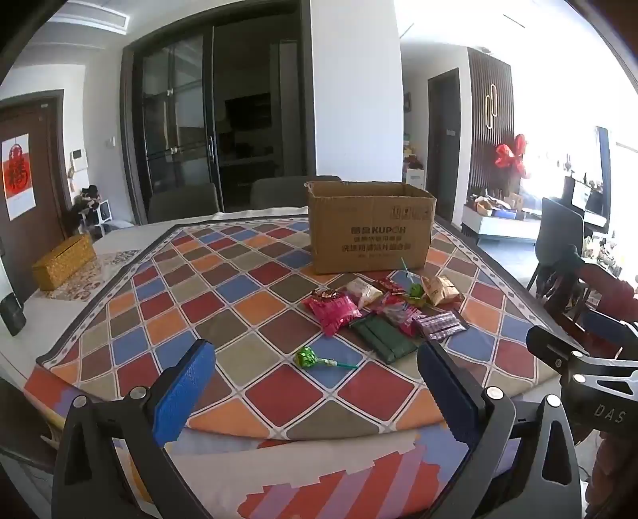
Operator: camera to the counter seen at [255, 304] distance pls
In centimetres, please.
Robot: I'd estimate 39.5 centimetres.
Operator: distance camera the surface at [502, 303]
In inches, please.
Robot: It's 14.1 inches away.
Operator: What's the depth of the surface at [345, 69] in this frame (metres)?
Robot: 1.179 metres from the camera.
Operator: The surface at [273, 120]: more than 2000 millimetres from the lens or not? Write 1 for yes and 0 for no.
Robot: 0
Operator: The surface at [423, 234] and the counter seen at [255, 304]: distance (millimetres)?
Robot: approx 329 millimetres
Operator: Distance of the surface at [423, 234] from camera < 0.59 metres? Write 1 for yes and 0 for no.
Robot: 1
